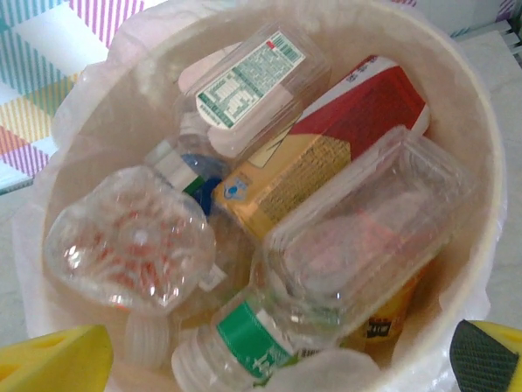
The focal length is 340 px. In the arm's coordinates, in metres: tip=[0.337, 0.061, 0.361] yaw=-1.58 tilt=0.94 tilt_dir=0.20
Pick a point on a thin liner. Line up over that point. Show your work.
Thin liner: at (323, 385)
Spot straight below the gripper: (321, 355)
Gap right in the image ≈ 0.002 m
Gap up in the image ≈ -0.012 m
Image right, in the arm's axes = (cos(yaw), sin(yaw)) = (cos(-1.58), sin(-1.58)) = (-0.009, -1.000)
Image up, in the arm's axes = (-sin(yaw), cos(yaw)) = (1.000, -0.009)
Move = gap right * image right + gap up * image up = 0.002 * (-0.009, -1.000) + (-0.012) * (1.000, -0.009) = (-0.012, -0.002) m
New position = tip + move = (0.337, 0.061) + (-0.012, -0.002) = (0.325, 0.059) m
Length of the move = sqrt((-0.012)^2 + (-0.002)^2) = 0.012 m
Lined up before moving (within 0.02 m)? 0.012 < 0.02, so yes
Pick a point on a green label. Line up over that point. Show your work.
Green label: at (254, 341)
Spot straight below the gripper: (321, 355)
Gap right in the image ≈ -0.030 m
Gap up in the image ≈ 0.006 m
Image right, in the arm's axes = (cos(yaw), sin(yaw)) = (cos(-1.58), sin(-1.58)) = (-0.009, -1.000)
Image up, in the arm's axes = (-sin(yaw), cos(yaw)) = (1.000, -0.009)
Move = gap right * image right + gap up * image up = -0.030 * (-0.009, -1.000) + 0.006 * (1.000, -0.009) = (0.006, 0.030) m
New position = tip + move = (0.337, 0.061) + (0.006, 0.030) = (0.343, 0.091) m
Length of the move = sqrt(0.006^2 + 0.030^2) = 0.031 m
Lined up before moving (within 0.02 m)? 0.031 >= 0.02, so no
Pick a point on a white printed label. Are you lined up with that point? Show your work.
White printed label: at (249, 83)
Spot straight below the gripper: (321, 355)
Gap right in the image ≈ -0.034 m
Gap up in the image ≈ 0.159 m
Image right, in the arm's axes = (cos(yaw), sin(yaw)) = (cos(-1.58), sin(-1.58)) = (-0.009, -1.000)
Image up, in the arm's axes = (-sin(yaw), cos(yaw)) = (1.000, -0.009)
Move = gap right * image right + gap up * image up = -0.034 * (-0.009, -1.000) + 0.159 * (1.000, -0.009) = (0.159, 0.033) m
New position = tip + move = (0.337, 0.061) + (0.159, 0.033) = (0.496, 0.094) m
Length of the move = sqrt(0.159^2 + 0.033^2) = 0.162 m
Lined up (within 0.02 m)? 0.162 >= 0.02, so no
